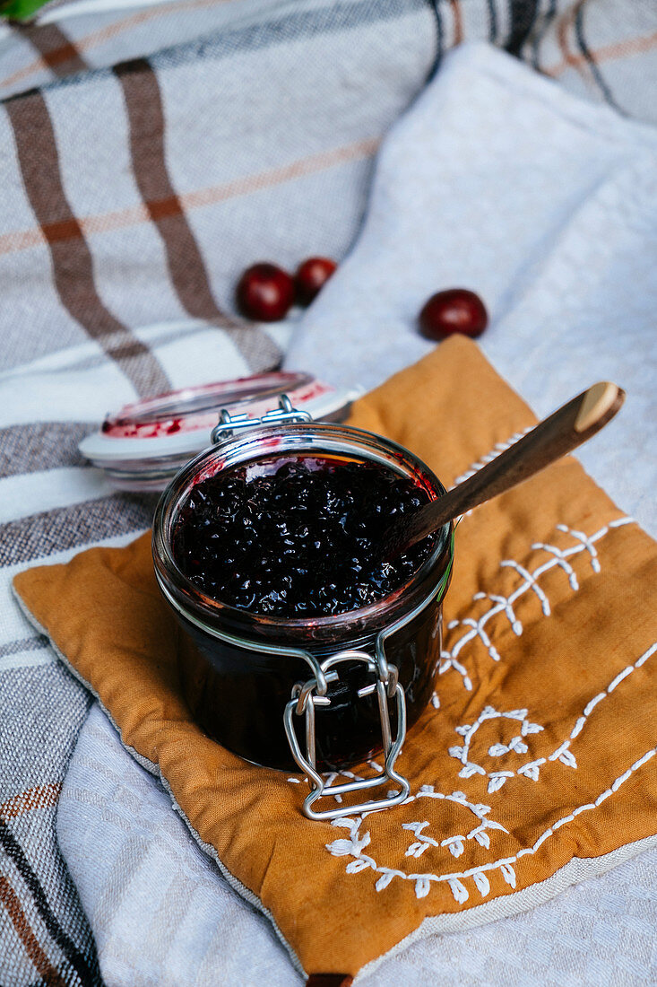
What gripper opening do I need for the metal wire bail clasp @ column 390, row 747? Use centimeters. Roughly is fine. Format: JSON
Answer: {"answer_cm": 3}
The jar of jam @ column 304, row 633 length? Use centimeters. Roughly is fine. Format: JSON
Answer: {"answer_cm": 12}
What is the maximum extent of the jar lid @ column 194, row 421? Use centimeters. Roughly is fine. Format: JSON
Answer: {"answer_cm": 11}
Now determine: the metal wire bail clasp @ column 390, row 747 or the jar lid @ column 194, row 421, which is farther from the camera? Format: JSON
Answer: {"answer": "jar lid"}
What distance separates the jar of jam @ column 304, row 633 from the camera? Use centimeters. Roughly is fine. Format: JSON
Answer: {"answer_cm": 36}
